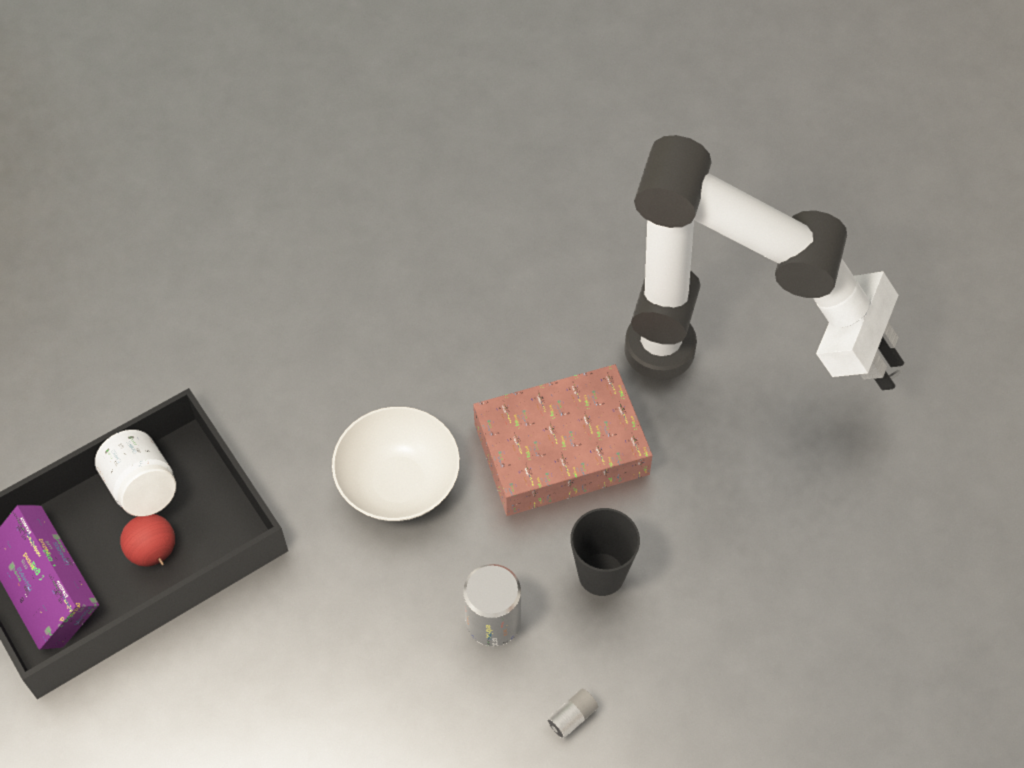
Input: In this picture, how far from the camera is the box seen at (42,578)?
A. 2.19 metres B. 1.37 metres C. 0.85 metres D. 0.53 metres
Output: A
Input: Camera-to-bowl seen at (395,463) range?
A. 1.25 metres B. 2.35 metres C. 4.42 metres
Output: B
Input: Estimate how far from the lens the can seen at (492,604) is.
A. 2.13 metres B. 1.25 metres
Output: A
Input: depth from camera for the battery seen at (572,713)
A. 1.15 metres B. 0.62 metres C. 0.33 metres D. 2.14 metres
Output: D
Input: i need the depth for the spot at (305,2)
A. 2.79 metres B. 4.14 metres C. 6.15 metres
Output: A
